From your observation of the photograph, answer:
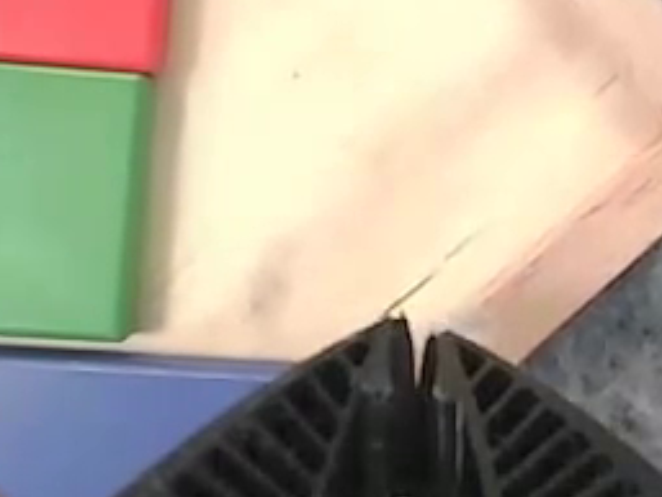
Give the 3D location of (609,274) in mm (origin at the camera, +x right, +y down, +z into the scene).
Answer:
(40, 4, 165)

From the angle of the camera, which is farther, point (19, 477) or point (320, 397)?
point (19, 477)

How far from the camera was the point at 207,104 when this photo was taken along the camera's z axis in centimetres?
16.9

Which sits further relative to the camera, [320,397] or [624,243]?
[624,243]

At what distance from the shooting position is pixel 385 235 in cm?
16.9

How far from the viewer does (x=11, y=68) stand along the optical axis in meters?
0.161

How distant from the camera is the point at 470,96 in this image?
0.549ft

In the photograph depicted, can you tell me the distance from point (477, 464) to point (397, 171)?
65 millimetres

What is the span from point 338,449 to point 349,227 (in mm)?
61

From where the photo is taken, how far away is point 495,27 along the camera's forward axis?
6.56 inches

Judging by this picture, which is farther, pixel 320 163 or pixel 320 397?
pixel 320 163

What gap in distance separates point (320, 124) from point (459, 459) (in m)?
0.065

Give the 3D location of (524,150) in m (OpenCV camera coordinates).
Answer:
(0.028, -0.014, 0.168)

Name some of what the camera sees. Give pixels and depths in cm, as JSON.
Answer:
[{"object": "green square", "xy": [1, 194], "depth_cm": 16.2}, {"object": "violet-blue triangle", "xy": [75, 418], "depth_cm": 16.6}]

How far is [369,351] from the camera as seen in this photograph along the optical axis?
129 millimetres

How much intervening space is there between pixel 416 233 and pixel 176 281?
35 mm

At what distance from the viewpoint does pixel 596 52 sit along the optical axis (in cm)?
16.6

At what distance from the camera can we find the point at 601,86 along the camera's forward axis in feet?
0.545
